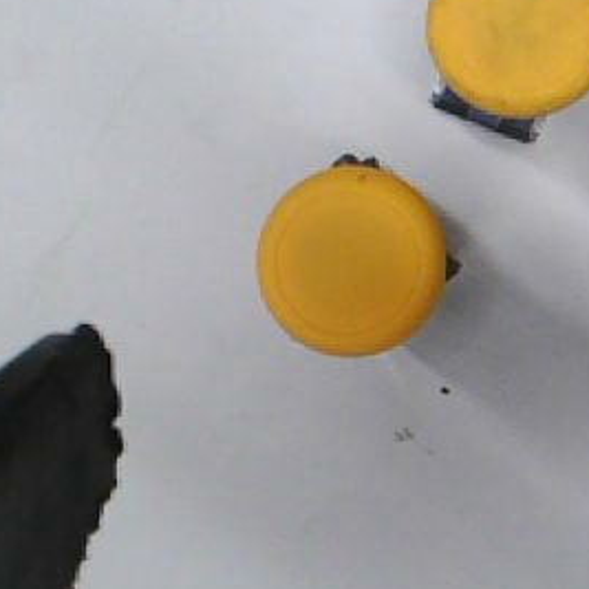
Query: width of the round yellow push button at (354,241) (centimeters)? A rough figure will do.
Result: The round yellow push button at (354,241): about 4 cm.
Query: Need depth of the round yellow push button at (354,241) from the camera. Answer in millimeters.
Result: The depth is 215 mm.
